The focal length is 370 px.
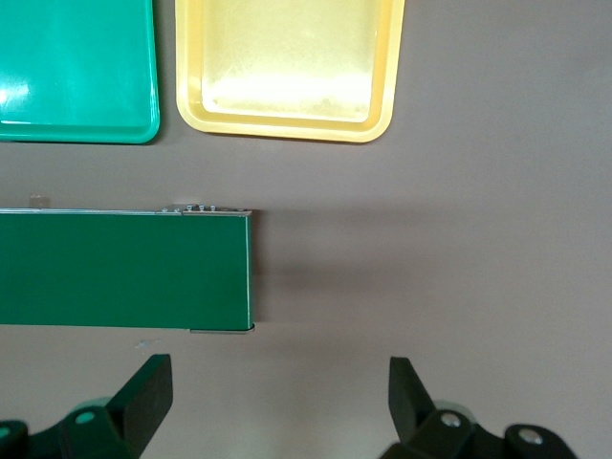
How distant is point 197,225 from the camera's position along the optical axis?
0.446m

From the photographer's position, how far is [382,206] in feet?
1.655

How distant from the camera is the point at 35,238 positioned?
45.4 centimetres

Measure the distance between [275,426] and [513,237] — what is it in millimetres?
461

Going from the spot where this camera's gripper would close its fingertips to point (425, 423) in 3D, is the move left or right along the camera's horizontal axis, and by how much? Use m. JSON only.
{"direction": "right", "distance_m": 0.044}

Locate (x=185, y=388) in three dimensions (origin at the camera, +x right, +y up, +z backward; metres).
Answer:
(-0.193, -0.248, -0.579)

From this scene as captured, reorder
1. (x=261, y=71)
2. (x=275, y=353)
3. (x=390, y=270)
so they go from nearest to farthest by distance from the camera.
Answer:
(x=261, y=71) → (x=390, y=270) → (x=275, y=353)

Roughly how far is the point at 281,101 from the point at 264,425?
0.493 meters

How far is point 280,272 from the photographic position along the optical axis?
530 millimetres

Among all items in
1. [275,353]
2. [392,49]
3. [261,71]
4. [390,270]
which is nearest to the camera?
[392,49]

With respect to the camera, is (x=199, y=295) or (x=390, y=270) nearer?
(x=199, y=295)

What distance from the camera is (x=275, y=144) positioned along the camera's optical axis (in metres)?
0.490

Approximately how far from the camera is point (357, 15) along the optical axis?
45.1 centimetres

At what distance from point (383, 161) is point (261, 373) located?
36.5 cm

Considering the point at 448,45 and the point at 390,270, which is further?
the point at 390,270

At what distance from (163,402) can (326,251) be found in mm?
389

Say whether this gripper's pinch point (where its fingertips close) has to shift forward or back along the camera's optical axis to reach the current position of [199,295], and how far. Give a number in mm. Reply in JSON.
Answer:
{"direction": "forward", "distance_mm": 303}

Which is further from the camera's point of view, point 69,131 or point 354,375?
point 354,375

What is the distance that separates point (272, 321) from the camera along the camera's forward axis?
548 millimetres

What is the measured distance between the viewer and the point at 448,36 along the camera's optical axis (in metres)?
0.454

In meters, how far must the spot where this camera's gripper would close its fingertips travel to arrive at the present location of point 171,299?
0.347

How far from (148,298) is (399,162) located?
370mm

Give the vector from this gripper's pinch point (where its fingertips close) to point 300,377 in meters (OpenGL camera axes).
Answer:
(-0.001, -0.165, -0.405)

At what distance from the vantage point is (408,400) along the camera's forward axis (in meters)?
0.118

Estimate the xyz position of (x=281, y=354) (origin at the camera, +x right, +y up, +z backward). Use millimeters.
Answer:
(-41, -187, -561)

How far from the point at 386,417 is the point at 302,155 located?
0.426 m

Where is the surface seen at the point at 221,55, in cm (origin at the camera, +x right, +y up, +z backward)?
(-11.0, 22.1, -46.5)
